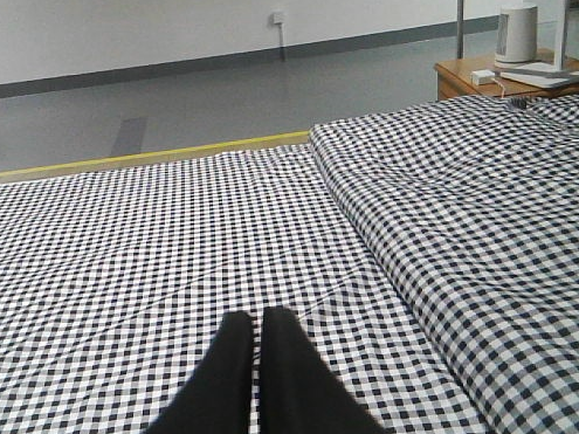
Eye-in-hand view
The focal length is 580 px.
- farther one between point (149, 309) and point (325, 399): point (149, 309)
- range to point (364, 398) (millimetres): 711
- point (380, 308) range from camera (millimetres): 859
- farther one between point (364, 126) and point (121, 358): point (364, 126)
